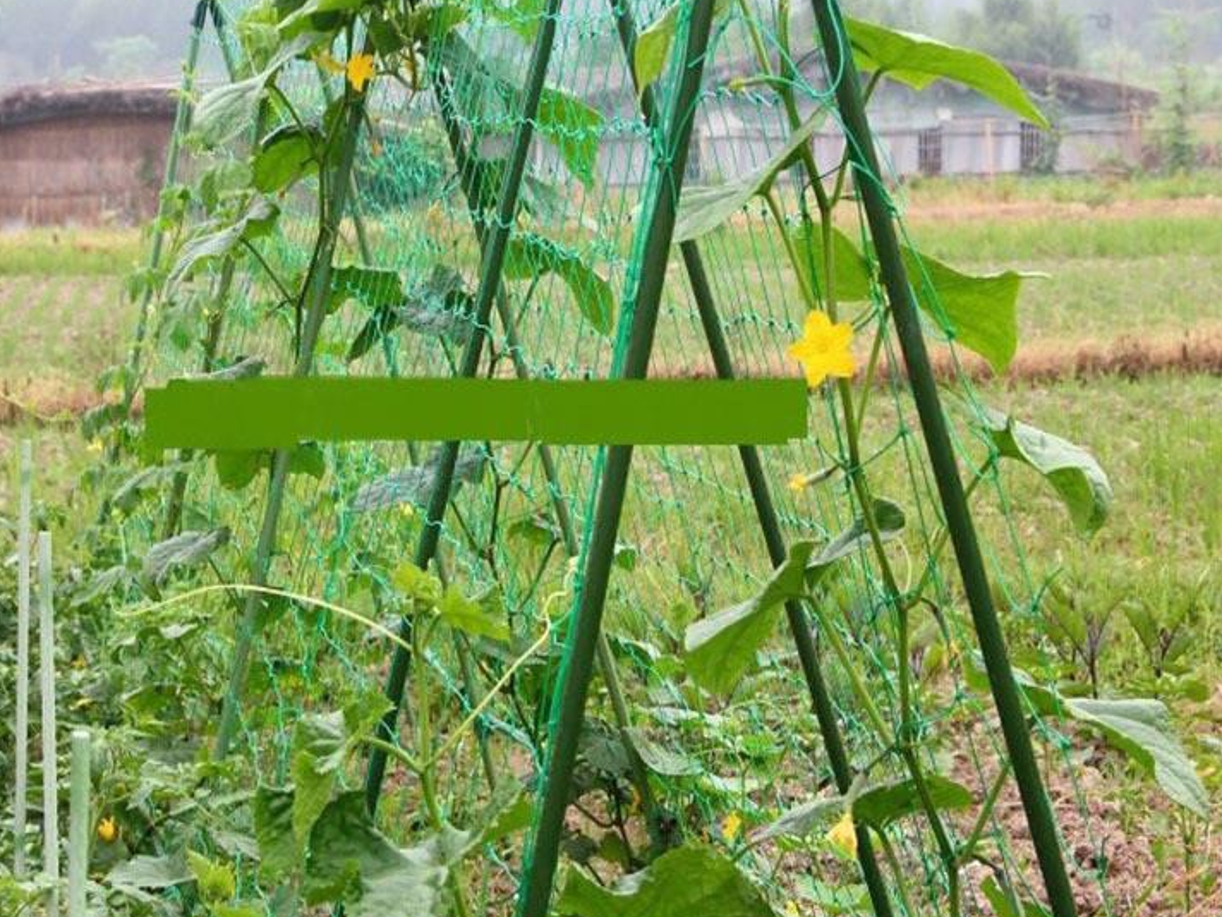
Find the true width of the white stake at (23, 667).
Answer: 0.01 m
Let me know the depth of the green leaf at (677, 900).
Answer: 3.28 m
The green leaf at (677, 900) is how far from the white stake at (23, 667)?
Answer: 1.09 m
